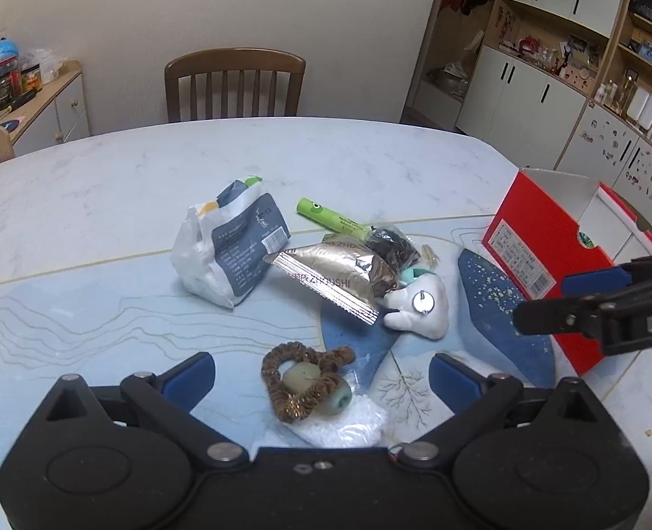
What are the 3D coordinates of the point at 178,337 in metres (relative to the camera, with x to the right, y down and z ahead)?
(-0.111, 0.054, 0.230)

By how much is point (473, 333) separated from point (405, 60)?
1306 millimetres

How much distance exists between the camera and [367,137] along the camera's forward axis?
541mm

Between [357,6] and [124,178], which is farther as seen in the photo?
[357,6]

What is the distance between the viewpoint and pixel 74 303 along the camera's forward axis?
0.747 ft

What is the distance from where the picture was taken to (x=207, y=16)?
0.808m

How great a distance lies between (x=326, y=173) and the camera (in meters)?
0.427

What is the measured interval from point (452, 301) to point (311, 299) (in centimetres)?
13.8

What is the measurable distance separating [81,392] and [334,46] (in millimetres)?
1306

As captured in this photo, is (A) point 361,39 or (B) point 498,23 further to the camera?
(B) point 498,23

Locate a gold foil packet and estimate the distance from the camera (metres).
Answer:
(336,277), 0.252 metres

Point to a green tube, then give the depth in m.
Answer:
(332,217), 0.339 m

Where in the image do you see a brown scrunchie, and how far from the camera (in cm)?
(302, 378), 19.2 cm

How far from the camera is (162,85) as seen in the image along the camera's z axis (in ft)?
3.015

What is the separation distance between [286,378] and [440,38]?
3.293m

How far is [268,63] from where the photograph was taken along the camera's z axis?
918 millimetres

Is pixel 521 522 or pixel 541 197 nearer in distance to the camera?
pixel 521 522

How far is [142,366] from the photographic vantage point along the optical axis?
20.8 centimetres

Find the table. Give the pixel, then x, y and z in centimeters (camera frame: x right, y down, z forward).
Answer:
(108,188), at (-26.9, -9.8, 34.2)

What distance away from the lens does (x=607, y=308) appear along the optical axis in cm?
10.5

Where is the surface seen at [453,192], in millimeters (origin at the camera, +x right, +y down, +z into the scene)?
(187, -107, 459)

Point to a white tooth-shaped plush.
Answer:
[419,306]
